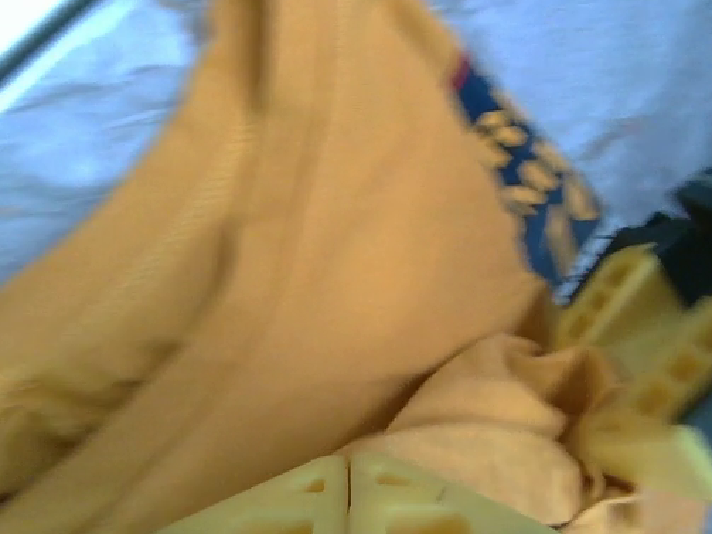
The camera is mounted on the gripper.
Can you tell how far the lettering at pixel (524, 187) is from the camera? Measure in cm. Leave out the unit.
23.0
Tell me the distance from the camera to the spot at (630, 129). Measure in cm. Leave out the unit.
31.3
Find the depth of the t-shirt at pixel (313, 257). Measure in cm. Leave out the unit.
15.8
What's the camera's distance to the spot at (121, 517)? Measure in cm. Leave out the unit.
12.0
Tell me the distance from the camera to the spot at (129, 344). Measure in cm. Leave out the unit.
12.9
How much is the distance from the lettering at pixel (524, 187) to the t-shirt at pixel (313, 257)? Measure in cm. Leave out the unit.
11.2
